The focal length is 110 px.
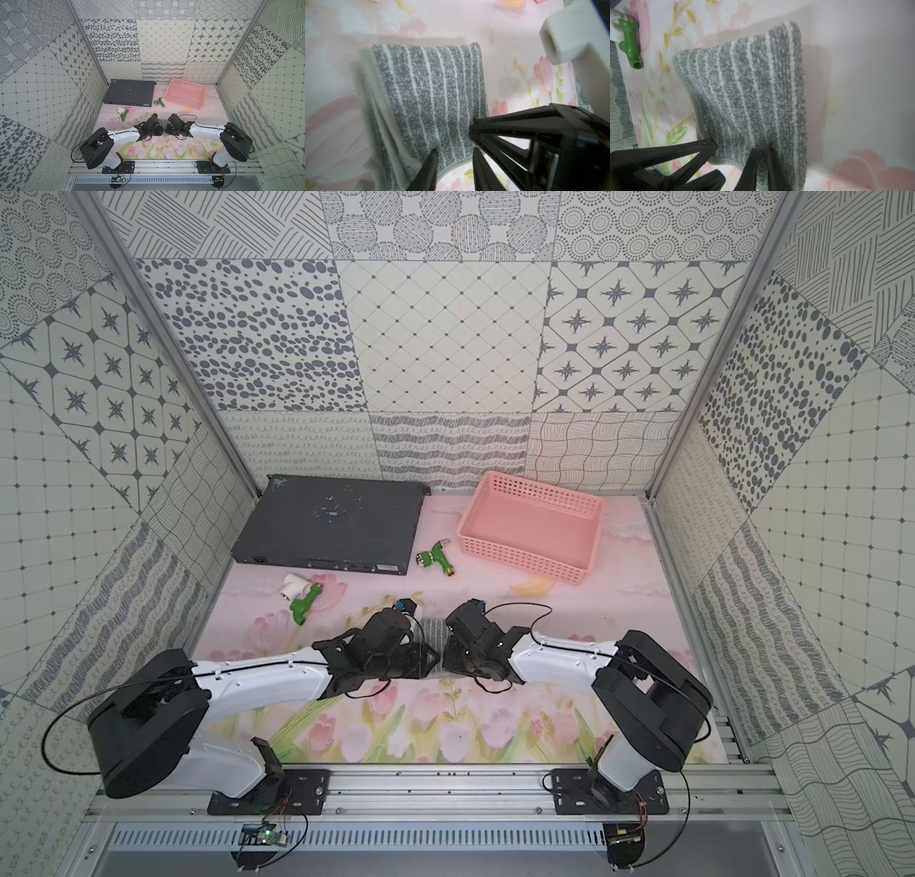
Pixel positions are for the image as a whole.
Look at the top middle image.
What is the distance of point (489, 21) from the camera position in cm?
18.6

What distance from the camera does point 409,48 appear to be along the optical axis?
8.9 cm

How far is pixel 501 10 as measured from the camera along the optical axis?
0.668 ft

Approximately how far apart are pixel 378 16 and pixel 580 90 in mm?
698

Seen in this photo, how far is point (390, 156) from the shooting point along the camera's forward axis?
0.10 metres

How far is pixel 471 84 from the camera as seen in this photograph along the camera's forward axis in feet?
0.42

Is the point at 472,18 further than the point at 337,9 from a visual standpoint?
Yes

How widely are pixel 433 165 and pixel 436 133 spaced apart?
3.7cm

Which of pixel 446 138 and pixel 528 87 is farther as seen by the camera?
pixel 528 87

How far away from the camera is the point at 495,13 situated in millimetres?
195

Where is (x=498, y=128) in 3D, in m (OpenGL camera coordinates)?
(0.044, -0.034, -0.110)

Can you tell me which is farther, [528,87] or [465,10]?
[528,87]

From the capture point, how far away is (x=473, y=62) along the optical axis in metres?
0.12

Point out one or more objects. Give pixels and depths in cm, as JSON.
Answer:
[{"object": "square dishcloth", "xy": [430, 99], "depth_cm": 10.1}]

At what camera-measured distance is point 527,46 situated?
244mm

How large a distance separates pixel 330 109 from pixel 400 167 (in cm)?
7.4

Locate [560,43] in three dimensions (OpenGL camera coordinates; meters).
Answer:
(0.078, 0.035, -0.079)

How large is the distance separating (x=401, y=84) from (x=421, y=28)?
2.97 inches
